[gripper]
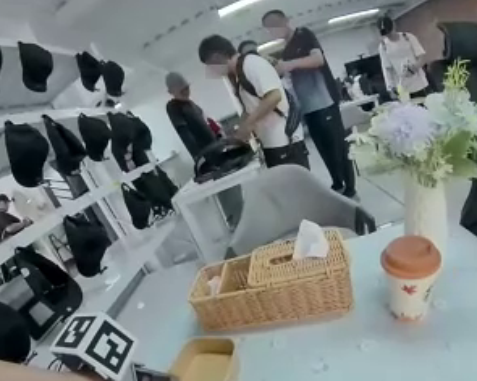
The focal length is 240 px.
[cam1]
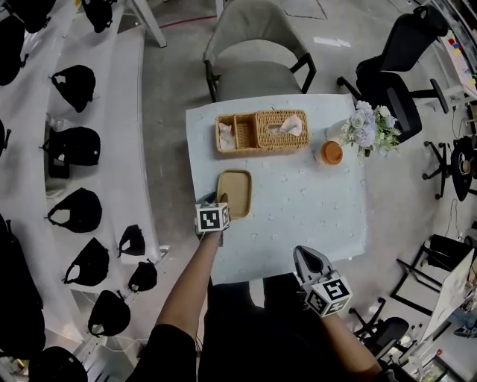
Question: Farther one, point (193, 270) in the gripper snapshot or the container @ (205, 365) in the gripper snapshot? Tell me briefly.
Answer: That would be point (193, 270) in the gripper snapshot.

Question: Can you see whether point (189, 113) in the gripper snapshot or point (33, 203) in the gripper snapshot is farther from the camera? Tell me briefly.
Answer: The more distant is point (33, 203) in the gripper snapshot.

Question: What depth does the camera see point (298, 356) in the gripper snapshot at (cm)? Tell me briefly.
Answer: Looks like 33 cm.

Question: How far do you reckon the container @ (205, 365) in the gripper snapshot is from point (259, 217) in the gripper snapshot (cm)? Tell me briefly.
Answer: Around 68 cm.

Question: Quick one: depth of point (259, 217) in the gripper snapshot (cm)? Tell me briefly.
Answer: Its depth is about 99 cm.

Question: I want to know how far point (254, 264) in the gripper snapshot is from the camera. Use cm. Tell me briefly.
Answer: 46 cm, roughly.

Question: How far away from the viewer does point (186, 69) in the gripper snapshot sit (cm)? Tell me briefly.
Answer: Looks like 490 cm.

